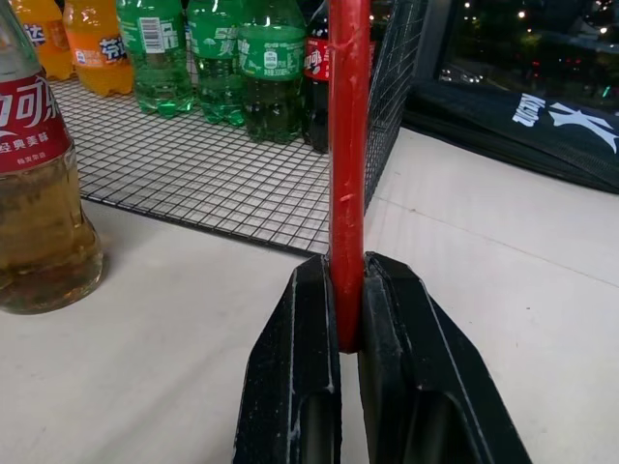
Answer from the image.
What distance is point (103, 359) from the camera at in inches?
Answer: About 6.4 inches.
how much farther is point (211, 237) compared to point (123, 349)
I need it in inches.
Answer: About 2.7 inches.
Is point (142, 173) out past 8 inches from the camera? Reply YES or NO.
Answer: YES.
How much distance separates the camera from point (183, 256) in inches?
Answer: About 8.7 inches.
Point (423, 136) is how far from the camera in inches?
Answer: About 16.2 inches.
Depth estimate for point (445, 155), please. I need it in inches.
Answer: About 14.9 inches.
